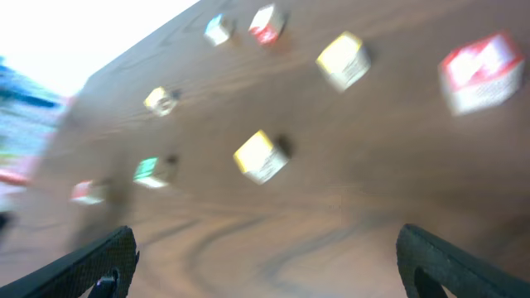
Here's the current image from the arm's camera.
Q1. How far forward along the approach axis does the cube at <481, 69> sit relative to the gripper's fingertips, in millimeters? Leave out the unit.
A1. 103

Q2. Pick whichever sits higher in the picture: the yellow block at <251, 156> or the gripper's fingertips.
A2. the yellow block at <251, 156>

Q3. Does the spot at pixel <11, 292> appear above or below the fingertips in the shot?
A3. below

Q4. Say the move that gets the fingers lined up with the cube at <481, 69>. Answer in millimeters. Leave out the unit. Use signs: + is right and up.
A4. 138, 47

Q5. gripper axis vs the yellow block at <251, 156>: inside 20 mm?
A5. no

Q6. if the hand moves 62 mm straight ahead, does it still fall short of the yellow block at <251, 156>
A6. yes

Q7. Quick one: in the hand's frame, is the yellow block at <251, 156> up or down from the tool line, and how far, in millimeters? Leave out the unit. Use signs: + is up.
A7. -40

